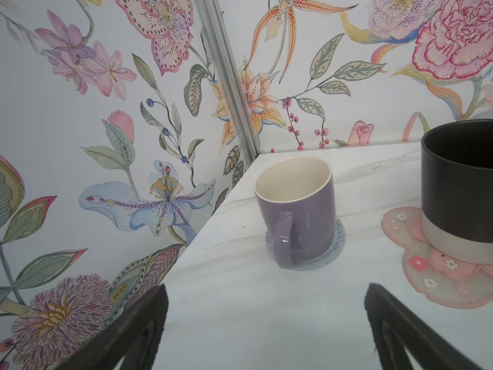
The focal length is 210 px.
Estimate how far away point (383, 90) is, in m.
0.408
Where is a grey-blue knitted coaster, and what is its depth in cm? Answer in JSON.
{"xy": [307, 265], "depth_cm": 23.9}
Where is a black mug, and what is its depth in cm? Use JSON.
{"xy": [476, 179], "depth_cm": 14.9}
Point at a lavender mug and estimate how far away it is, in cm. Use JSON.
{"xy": [299, 216], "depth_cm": 19.7}
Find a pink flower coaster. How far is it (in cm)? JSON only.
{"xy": [459, 284], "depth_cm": 18.4}
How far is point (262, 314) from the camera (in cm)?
20.8
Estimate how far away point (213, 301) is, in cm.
23.4
